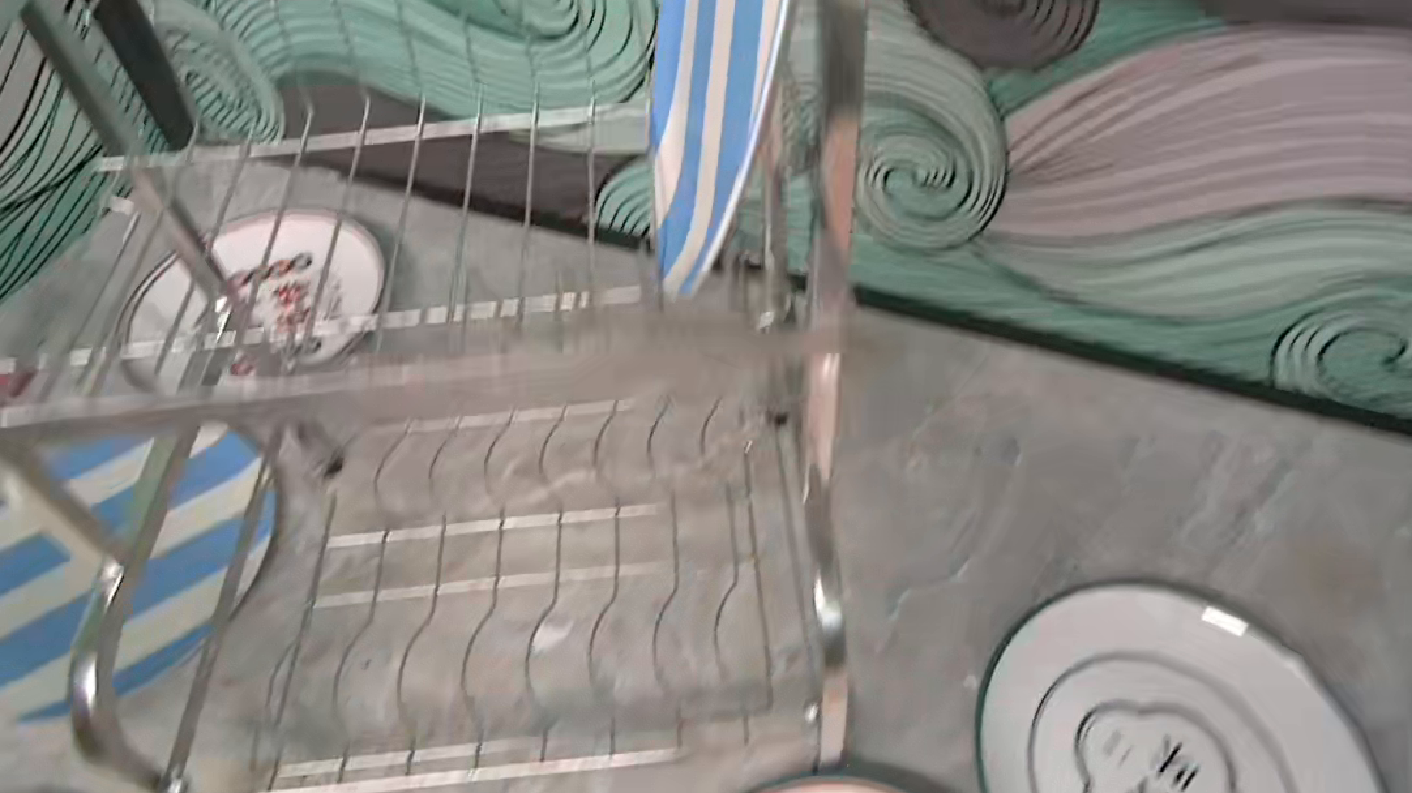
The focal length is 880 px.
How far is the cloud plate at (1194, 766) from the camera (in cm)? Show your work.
Real size ~ 19.7 cm
Edge pixels: (978, 768), (1385, 788)
Size in the image = sqrt((1385 - 978)**2 + (788 - 768)**2) = 407 px
Distance = focal length * real size / size in the image = 880 * 19.7 / 407 = 42.6 cm
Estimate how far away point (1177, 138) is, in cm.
55.8
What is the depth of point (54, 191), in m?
0.787
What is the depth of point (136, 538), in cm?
39.7
